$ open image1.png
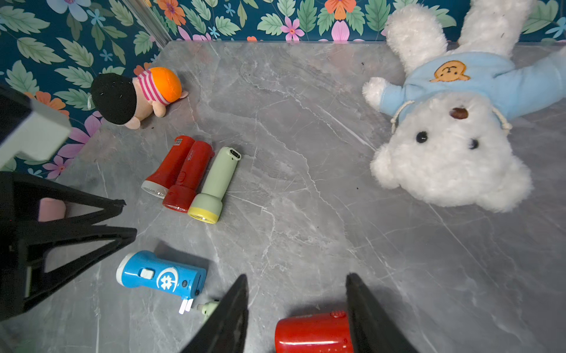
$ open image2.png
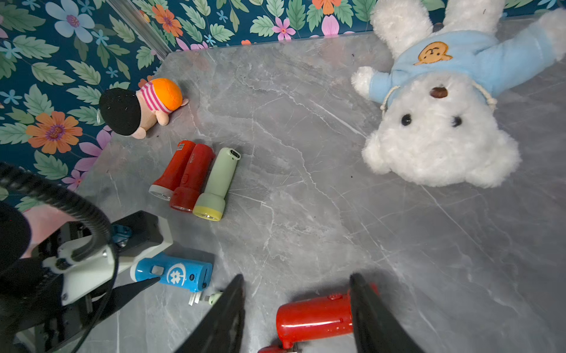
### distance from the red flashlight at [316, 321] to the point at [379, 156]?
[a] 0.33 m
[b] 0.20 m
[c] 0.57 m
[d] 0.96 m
[b] 0.20 m

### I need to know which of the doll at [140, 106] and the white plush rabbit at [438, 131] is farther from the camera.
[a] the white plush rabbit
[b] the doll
[b] the doll

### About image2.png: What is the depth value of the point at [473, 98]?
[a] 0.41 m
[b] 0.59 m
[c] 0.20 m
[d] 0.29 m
[c] 0.20 m

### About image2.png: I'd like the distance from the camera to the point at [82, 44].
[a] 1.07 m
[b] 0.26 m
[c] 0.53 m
[c] 0.53 m

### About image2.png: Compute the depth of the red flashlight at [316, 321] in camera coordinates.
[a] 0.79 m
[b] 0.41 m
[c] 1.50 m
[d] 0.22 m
[d] 0.22 m

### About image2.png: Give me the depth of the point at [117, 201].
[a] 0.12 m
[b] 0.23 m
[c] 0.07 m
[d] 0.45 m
[d] 0.45 m

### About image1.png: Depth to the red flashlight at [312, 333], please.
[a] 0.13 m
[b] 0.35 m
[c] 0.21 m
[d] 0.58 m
[c] 0.21 m

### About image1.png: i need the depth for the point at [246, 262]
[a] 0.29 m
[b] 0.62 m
[a] 0.29 m

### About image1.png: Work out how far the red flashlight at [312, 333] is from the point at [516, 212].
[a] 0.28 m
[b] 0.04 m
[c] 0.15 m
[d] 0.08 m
[a] 0.28 m

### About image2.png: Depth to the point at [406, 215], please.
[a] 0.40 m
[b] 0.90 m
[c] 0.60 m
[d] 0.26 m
[d] 0.26 m

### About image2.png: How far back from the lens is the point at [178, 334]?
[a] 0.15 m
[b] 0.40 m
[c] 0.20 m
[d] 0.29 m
[d] 0.29 m

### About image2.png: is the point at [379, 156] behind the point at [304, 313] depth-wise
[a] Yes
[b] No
[a] Yes

